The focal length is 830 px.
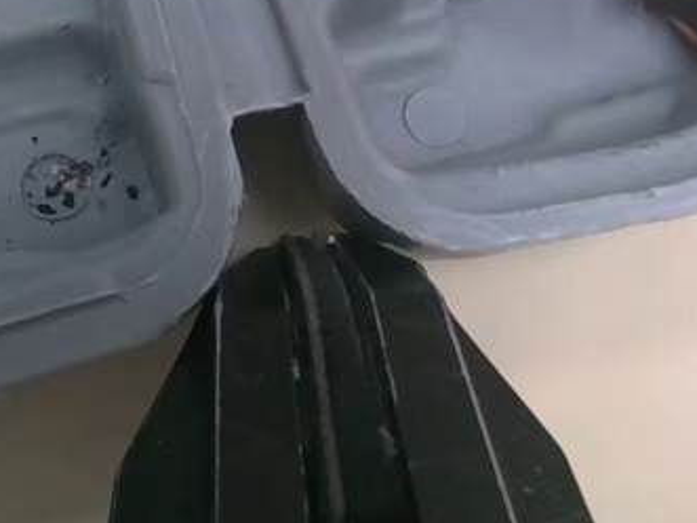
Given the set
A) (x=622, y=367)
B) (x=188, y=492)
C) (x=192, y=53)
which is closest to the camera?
(x=188, y=492)

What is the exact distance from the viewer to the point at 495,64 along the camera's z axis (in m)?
0.10

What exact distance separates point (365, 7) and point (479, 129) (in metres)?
0.02

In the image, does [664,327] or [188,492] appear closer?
[188,492]

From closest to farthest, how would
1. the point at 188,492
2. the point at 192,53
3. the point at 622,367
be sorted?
the point at 188,492 < the point at 192,53 < the point at 622,367

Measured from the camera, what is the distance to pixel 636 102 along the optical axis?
0.10 metres

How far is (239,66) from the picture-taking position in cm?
8.5

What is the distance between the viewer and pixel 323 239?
0.290 feet

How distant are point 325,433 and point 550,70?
6.0 centimetres

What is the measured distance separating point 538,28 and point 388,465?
0.07m

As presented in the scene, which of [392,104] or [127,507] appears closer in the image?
[127,507]

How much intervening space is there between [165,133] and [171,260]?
0.01 m

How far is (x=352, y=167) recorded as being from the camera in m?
0.08

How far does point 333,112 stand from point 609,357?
46mm

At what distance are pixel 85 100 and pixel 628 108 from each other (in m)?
0.07

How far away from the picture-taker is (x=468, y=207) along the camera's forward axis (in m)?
0.09

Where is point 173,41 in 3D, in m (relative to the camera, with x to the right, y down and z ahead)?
(-0.018, -0.023, 0.084)

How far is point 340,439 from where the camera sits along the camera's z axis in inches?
2.53

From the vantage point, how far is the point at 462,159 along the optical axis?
9.8cm

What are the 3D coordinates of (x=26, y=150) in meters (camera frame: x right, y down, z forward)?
(-0.037, -0.013, 0.091)

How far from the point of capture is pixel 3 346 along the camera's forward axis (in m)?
0.07

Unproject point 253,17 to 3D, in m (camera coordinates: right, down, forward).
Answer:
(-0.010, -0.027, 0.088)

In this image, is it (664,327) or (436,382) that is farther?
(664,327)
